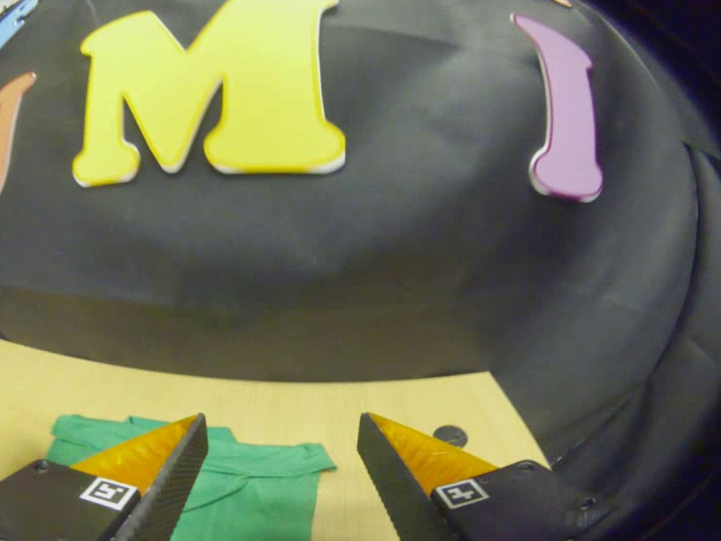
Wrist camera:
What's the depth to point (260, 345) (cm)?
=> 39.5 centimetres
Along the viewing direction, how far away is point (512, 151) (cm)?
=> 31.6 centimetres
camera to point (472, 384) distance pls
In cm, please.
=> 49.2 centimetres
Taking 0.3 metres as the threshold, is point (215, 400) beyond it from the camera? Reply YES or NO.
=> YES
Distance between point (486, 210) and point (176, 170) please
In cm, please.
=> 36.0 centimetres
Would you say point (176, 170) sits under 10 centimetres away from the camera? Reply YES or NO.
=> NO
